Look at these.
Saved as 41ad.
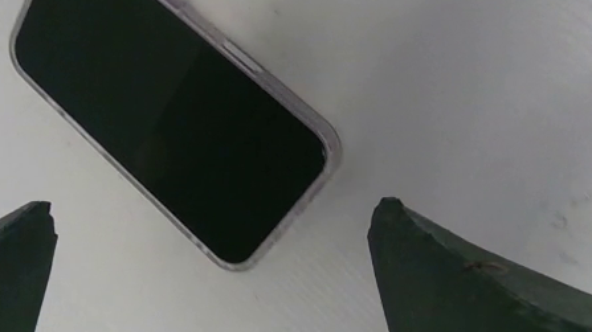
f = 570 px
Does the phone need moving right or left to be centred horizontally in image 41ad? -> right
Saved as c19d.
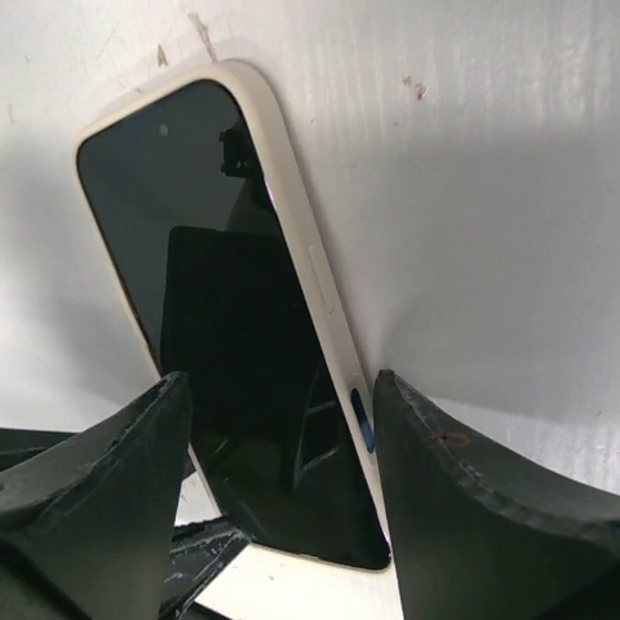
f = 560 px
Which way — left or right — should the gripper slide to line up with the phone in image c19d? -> left
